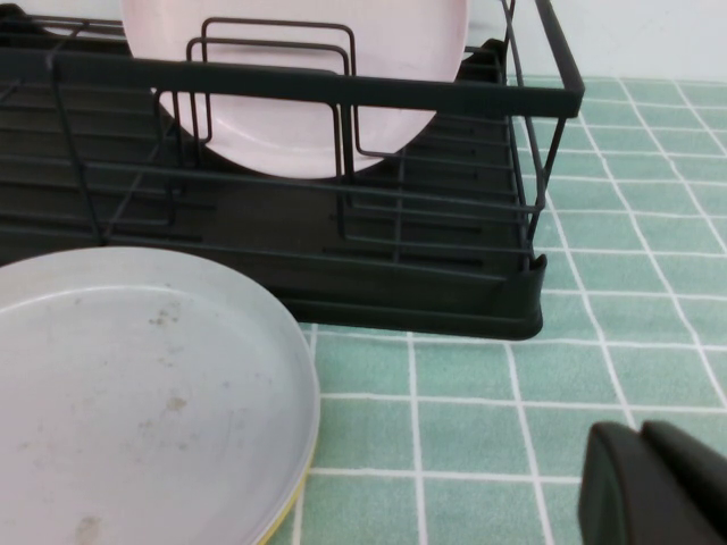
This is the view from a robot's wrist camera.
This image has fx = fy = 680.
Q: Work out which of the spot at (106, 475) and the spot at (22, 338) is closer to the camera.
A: The spot at (106, 475)
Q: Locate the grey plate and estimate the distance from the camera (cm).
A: (136, 399), 29.3cm
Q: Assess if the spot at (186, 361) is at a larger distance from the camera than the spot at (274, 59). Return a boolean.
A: False
